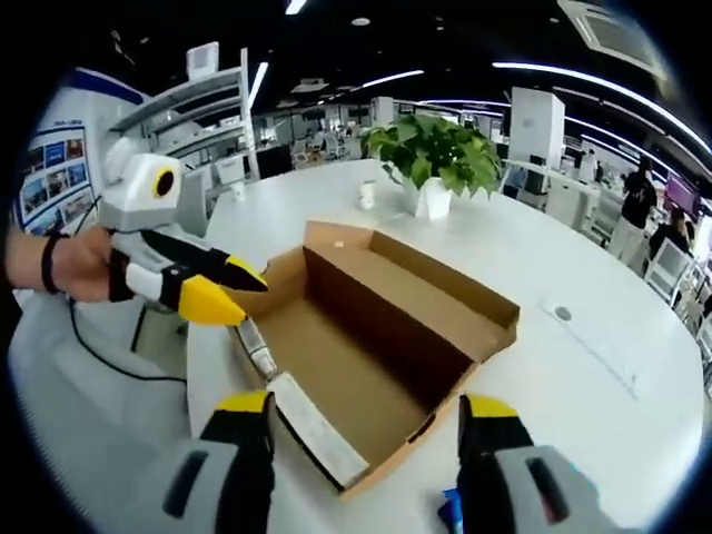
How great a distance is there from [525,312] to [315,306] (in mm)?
353

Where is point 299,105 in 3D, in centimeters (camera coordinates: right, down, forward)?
(-168.9, -458.8, 445.3)

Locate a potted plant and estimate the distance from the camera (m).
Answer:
[438, 156], 0.481 m

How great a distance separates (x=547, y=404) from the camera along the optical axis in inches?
7.98

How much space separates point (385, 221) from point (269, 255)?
0.31 metres

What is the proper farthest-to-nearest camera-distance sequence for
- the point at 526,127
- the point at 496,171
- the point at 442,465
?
1. the point at 526,127
2. the point at 496,171
3. the point at 442,465

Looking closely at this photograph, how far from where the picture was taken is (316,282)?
1.176 feet

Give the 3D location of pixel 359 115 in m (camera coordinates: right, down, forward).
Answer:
(-0.179, -4.576, 5.056)

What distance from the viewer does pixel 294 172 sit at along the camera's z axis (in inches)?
53.70

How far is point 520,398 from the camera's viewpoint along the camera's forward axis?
219 millimetres

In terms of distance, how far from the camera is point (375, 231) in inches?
17.30

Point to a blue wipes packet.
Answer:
[450, 511]

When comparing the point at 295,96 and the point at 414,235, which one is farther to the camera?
the point at 295,96

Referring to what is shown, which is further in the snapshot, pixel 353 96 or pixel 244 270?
pixel 353 96

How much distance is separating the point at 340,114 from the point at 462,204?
19.848 ft

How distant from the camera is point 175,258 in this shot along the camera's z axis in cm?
16.7

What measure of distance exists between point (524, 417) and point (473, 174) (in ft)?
1.74

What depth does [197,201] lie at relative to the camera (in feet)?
3.12

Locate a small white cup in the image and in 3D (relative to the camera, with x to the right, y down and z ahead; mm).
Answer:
(368,195), at (7, -278, 679)

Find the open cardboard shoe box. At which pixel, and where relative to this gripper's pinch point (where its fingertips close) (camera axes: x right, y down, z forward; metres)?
[378,345], offset (0.004, 0.019, 0.160)

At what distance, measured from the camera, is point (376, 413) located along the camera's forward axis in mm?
226
